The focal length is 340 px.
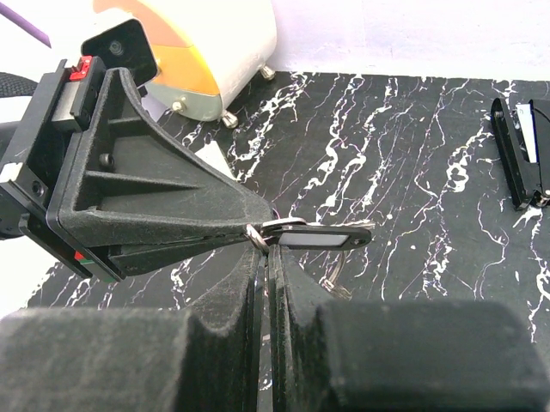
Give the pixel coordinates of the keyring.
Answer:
(260,233)

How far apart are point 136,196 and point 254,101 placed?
512 mm

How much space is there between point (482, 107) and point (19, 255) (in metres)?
0.757

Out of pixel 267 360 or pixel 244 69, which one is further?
pixel 244 69

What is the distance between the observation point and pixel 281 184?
1.642 feet

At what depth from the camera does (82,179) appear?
135 mm

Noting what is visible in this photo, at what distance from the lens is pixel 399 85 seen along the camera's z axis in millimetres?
529

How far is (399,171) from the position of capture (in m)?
0.448

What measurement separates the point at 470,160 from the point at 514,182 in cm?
6.0

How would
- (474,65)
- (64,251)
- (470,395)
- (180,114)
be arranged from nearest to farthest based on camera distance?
(470,395), (64,251), (474,65), (180,114)

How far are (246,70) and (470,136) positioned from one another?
0.348 meters

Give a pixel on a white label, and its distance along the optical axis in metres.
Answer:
(332, 236), 0.149 metres

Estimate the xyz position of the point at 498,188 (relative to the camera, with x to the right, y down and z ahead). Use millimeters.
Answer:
(262, -24, 392)

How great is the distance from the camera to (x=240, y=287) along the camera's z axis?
9.3 centimetres

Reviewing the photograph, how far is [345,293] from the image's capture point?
38.6 centimetres

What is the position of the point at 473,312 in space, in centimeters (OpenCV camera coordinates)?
(2.0, 1.0, 3.4)

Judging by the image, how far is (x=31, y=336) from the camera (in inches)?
1.23

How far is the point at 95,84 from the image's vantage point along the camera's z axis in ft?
0.546

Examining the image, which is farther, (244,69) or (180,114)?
(180,114)
